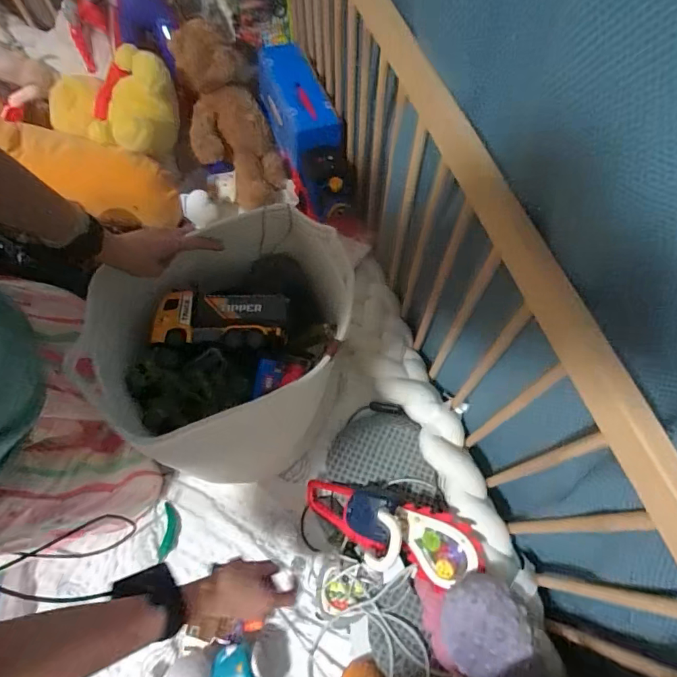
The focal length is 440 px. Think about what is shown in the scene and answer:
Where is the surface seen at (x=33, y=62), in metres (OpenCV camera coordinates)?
(-0.700, -0.634, 1.019)

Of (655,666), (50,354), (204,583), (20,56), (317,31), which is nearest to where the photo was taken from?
(655,666)

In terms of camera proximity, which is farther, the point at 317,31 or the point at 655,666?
the point at 317,31

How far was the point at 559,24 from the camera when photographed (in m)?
0.395

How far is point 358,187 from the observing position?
84.4 centimetres

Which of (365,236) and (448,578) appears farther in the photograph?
(365,236)

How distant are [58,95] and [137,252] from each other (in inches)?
20.57

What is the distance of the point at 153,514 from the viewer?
0.790 meters

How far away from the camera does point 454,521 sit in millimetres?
637

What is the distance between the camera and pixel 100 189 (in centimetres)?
83.1

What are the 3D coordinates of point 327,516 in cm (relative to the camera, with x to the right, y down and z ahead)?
(-1.8, 28.9, 72.2)

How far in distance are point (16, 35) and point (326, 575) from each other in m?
1.330

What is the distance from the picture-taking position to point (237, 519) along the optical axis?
764mm

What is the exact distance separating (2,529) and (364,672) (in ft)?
1.702

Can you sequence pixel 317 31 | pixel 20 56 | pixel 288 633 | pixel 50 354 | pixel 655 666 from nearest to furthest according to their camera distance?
1. pixel 655 666
2. pixel 50 354
3. pixel 288 633
4. pixel 317 31
5. pixel 20 56

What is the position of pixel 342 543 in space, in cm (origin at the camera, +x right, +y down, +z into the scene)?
(0.6, 34.1, 73.9)

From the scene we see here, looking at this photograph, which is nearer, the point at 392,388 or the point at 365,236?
the point at 392,388

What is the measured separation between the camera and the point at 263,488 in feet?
2.567

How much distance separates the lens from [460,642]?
0.536m

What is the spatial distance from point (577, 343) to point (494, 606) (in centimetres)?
35.3

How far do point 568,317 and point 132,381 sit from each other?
21.03 inches

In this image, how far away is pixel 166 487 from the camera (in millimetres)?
827

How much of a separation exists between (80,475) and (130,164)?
0.551 meters
